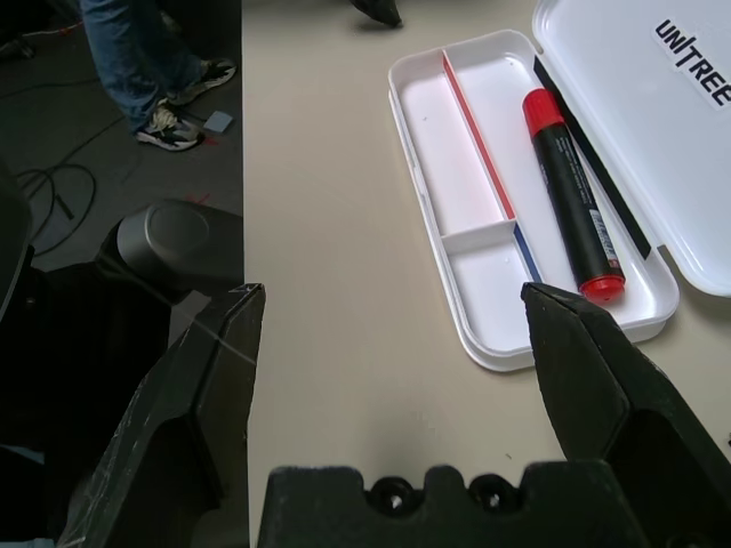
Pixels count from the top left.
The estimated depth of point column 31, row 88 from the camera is 1.86 metres.
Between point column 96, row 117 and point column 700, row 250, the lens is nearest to point column 700, row 250.
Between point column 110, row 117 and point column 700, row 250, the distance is 1.88 metres.
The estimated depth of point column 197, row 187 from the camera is 1.34 metres.
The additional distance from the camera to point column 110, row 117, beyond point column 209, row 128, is 0.22 metres.
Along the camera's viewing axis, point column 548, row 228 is 0.21 metres out.
